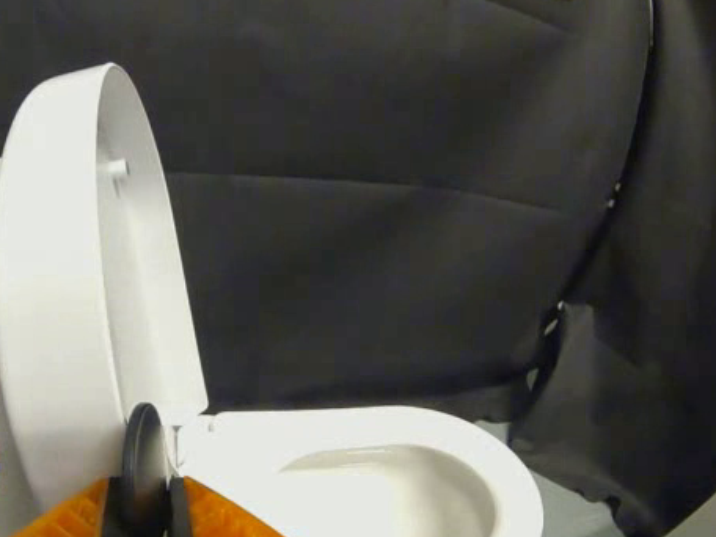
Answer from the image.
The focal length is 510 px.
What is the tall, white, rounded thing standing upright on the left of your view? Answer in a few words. a raised toilet lid
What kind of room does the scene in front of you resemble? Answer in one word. bathroom
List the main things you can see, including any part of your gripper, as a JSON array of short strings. ["toilet with its lid up", "black sheet backdrop", "orange and black gripper fingers"]
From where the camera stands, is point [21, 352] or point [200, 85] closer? Point [21, 352]
